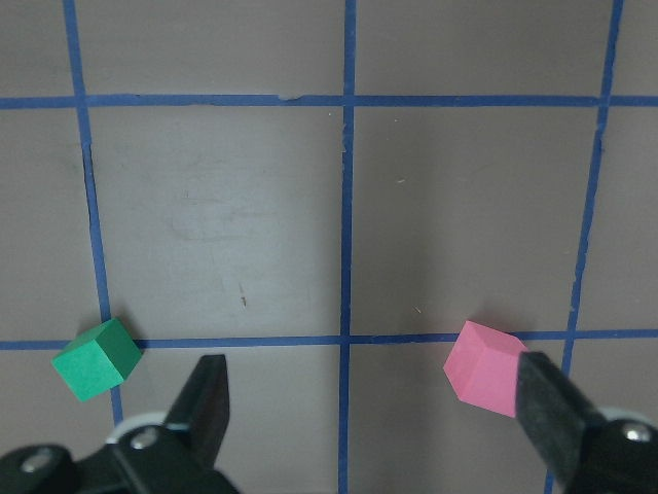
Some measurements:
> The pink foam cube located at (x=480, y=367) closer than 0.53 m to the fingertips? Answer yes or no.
Yes.
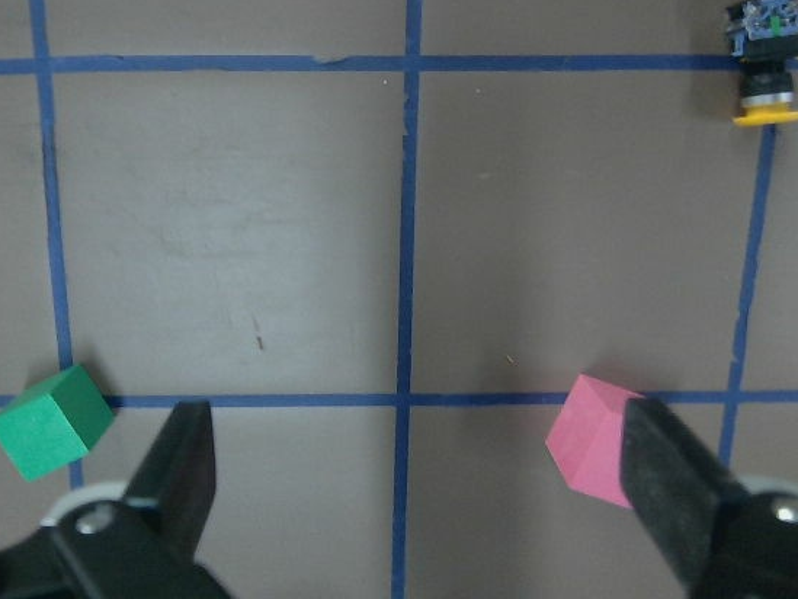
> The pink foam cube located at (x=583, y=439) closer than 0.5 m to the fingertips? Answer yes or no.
Yes.
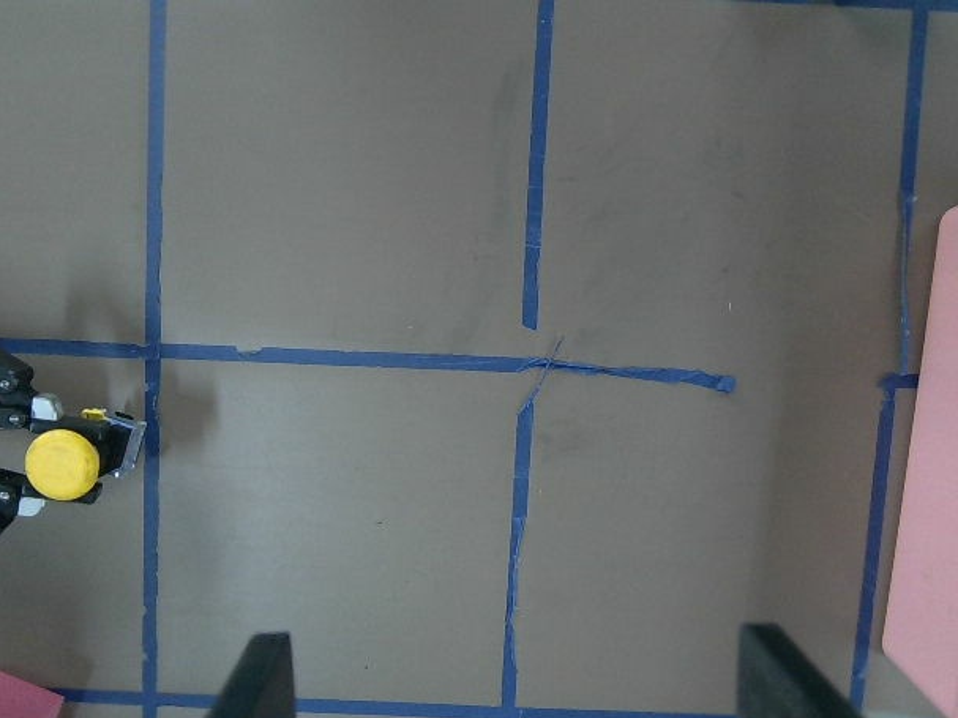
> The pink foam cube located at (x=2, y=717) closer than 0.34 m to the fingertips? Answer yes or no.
No.
